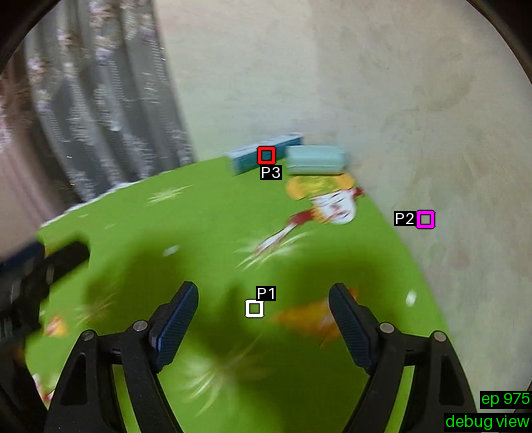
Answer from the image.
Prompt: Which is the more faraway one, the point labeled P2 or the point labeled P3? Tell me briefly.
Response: The point labeled P3 sits farther back.

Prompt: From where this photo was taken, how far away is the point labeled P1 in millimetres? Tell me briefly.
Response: Its depth is about 144 millimetres.

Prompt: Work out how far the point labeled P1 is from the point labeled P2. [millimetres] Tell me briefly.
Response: Roughly 158 millimetres.

